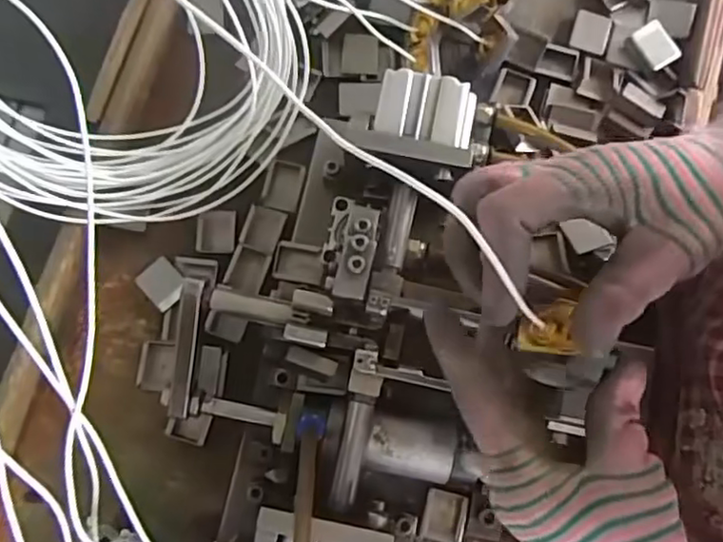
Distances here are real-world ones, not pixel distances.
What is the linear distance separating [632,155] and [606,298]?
0.061m

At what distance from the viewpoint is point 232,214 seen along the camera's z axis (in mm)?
451

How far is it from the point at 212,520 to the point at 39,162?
0.256 meters

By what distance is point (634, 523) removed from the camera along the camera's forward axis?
0.825 feet

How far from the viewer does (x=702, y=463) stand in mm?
300

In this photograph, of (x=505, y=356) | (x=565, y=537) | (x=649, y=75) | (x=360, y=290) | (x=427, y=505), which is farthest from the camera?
(x=649, y=75)

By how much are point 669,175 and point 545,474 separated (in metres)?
0.133

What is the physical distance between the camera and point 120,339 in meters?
0.437

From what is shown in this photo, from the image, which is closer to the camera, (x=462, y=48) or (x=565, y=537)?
(x=565, y=537)

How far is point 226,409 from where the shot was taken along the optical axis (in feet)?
1.284

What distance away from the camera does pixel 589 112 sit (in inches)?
17.53

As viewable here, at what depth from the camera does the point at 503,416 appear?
0.268 metres

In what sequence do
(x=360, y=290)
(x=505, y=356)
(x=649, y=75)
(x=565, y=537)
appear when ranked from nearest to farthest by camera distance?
(x=565, y=537) < (x=505, y=356) < (x=360, y=290) < (x=649, y=75)

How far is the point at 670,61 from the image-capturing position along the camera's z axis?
453 mm

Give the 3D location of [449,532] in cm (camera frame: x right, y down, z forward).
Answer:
(5.7, 16.8, 40.5)

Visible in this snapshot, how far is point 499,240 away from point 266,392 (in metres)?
0.215

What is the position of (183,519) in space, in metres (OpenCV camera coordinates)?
(-0.116, 0.162, 0.413)

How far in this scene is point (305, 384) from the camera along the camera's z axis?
40.6 cm

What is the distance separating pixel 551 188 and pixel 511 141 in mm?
177

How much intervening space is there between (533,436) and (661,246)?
9.5 cm

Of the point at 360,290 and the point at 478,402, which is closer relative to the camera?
the point at 478,402

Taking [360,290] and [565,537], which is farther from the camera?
[360,290]

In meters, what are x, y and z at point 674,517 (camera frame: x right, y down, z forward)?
(0.126, 0.099, 0.253)
